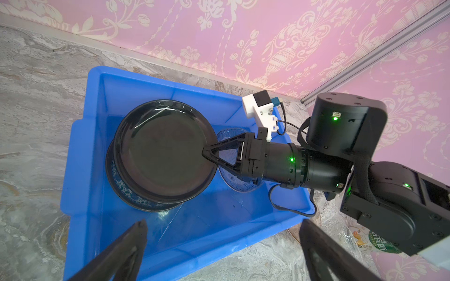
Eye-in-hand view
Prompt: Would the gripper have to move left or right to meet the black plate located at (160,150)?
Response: left

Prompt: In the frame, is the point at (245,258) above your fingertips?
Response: no

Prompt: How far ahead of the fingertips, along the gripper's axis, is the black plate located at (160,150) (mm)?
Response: 151

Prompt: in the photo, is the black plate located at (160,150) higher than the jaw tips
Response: yes

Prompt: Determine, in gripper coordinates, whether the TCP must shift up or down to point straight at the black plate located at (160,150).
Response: down

